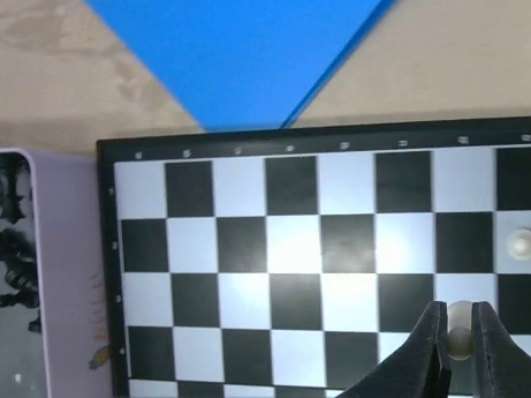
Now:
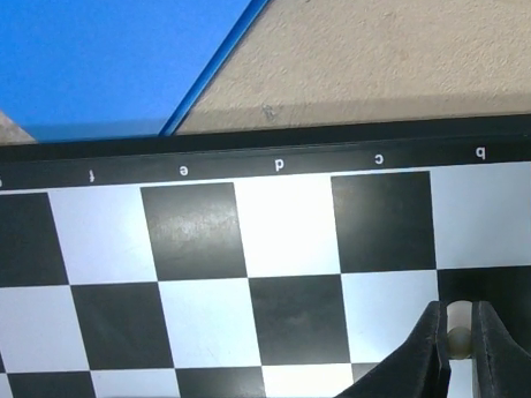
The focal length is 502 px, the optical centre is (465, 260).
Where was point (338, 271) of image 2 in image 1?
[373, 212]
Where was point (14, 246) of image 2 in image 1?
[188, 192]
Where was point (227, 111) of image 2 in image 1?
[318, 118]
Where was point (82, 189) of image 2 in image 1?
[232, 159]
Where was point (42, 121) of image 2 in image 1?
[212, 122]
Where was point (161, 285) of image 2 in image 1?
[268, 219]
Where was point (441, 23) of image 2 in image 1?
[447, 68]
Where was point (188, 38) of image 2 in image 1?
[300, 75]
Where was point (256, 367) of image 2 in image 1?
[318, 274]
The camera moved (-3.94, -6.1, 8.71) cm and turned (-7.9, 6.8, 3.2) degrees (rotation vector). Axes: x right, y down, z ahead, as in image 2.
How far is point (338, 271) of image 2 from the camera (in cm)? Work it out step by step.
In image 1: (373, 212)
Lens distortion: small
With the camera's turn undone = (373, 212) rotated by (7.9, -6.8, -3.2) degrees = (302, 145)
Shift in y = 145 - 271 = -126 px
Pixels from centre = 145 - 260 = -115 px
Depth = (focal length * move down - pixels from centre * move ahead) / shift = (502 * (-6.1) - (-115) * 8.71) / (-126) = (-3062.2 - (-1001.65)) / (-126) = -2060.55 / (-126) = 16.4 cm
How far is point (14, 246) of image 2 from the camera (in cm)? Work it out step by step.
In image 1: (188, 192)
Lens distortion: too large to triangulate
Depth by eye ~ 16.7 cm
